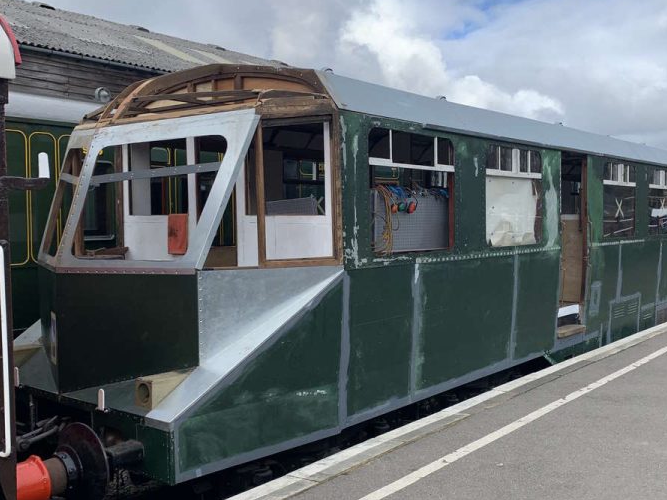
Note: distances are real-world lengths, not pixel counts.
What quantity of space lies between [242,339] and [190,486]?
1583 mm

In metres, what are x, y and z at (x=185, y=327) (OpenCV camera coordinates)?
(-0.87, 0.46, 4.41)

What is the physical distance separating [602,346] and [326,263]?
17.7 ft

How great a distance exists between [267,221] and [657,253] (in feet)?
23.8

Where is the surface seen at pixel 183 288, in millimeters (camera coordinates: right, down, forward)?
(-886, 230, 4425)

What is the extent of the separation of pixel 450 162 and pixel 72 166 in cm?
304

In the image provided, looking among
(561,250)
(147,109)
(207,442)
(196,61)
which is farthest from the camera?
(196,61)

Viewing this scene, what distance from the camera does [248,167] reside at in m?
5.46

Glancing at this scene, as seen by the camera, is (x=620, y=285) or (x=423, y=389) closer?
(x=423, y=389)

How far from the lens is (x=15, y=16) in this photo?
14.4 meters

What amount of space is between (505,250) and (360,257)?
220 centimetres

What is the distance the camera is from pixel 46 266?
5.56m

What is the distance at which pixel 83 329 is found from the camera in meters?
4.98

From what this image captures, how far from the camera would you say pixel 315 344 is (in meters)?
4.79

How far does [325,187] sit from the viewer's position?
16.4 feet

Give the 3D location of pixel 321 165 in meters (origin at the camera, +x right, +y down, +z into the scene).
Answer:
(-0.09, -0.63, 5.56)

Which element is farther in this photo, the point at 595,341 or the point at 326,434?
the point at 595,341

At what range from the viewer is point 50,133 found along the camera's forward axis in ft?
23.2

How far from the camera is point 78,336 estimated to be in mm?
4991

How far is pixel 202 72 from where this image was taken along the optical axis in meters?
5.34

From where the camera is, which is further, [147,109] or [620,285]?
[620,285]

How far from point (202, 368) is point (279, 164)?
2.39 meters

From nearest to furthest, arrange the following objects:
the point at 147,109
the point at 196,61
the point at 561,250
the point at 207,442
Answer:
the point at 207,442 < the point at 147,109 < the point at 561,250 < the point at 196,61
